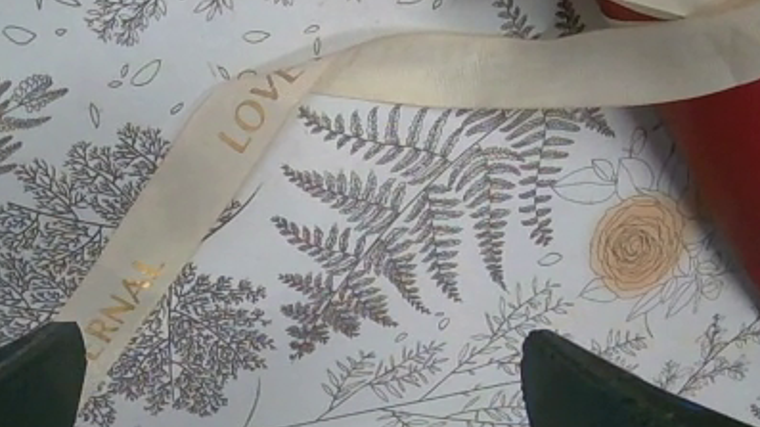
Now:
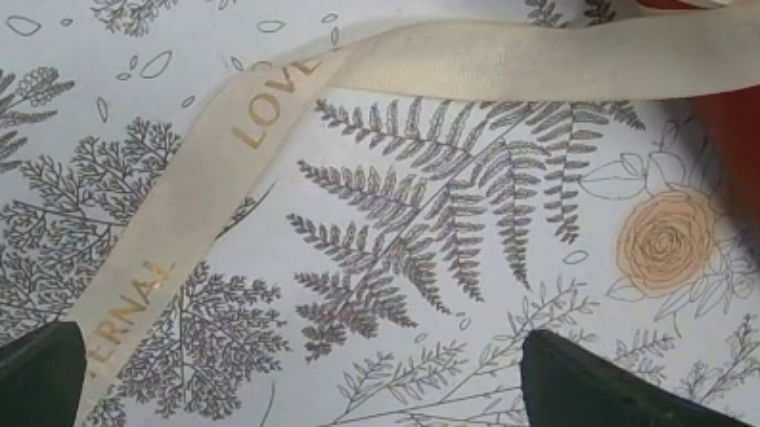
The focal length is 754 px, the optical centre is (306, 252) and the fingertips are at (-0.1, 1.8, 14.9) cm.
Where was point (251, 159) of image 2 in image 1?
[237, 163]
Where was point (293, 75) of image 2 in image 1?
[277, 83]
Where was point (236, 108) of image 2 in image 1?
[222, 114]
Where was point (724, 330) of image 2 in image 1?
[694, 330]
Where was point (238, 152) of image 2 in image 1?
[224, 156]
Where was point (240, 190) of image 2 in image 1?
[226, 193]
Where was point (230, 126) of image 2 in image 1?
[217, 131]
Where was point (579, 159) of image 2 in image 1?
[552, 165]
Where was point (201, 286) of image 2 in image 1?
[189, 286]
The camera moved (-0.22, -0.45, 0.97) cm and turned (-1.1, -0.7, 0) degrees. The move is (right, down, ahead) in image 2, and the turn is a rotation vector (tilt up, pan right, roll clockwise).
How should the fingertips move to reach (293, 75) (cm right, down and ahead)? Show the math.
Same point in image 1: (277, 83)
Lens distortion: small
Without the rotation = (277, 83) rotated by (1.1, 0.7, 0) degrees = (286, 68)
Parallax in x = 286 - 293 = -7 px, too small to triangulate
Depth by eye ≈ 21.8 cm
Right of the camera = (x - centre x) * depth / focal length = (293 - 306) * 21.8 / 754 = -0.4 cm
Down from the camera = (y - centre y) * depth / focal length = (75 - 252) * 21.8 / 754 = -5.1 cm
Offset = (right, down, depth) - fingertips = (-0.4, -5.1, 21.8) - (-0.1, 1.8, 14.9) = (-0.3, -6.9, 6.9) cm
Is that point where the fingertips would close? no
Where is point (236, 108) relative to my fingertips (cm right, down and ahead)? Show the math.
Same point in image 1: (222, 114)
Lens distortion: small
Without the rotation = (222, 114) rotated by (1.1, 0.7, 0) degrees = (231, 99)
Parallax in y = 99 - 108 = -9 px, too small to triangulate
Depth by eye ≈ 22.4 cm
Right of the camera = (x - centre x) * depth / focal length = (236 - 306) * 22.4 / 754 = -2.1 cm
Down from the camera = (y - centre y) * depth / focal length = (108 - 252) * 22.4 / 754 = -4.3 cm
Offset = (right, down, depth) - fingertips = (-2.1, -4.3, 22.4) - (-0.1, 1.8, 14.9) = (-2.0, -6.1, 7.5) cm
Is that point where the fingertips would close? no
